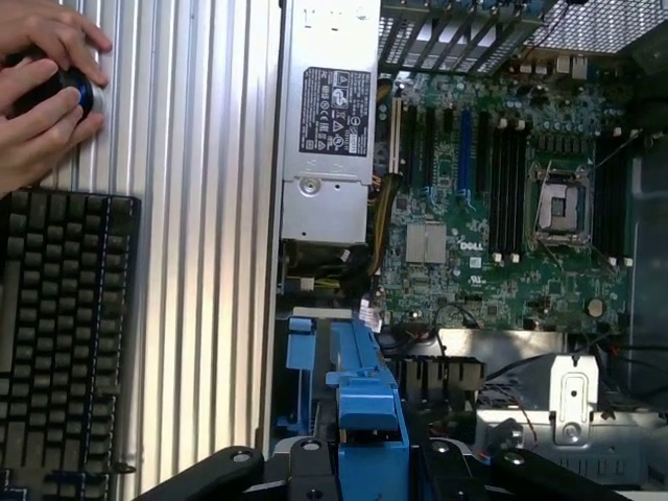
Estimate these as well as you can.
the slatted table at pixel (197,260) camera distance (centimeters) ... 46.5
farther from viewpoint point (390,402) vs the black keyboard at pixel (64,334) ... black keyboard at pixel (64,334)
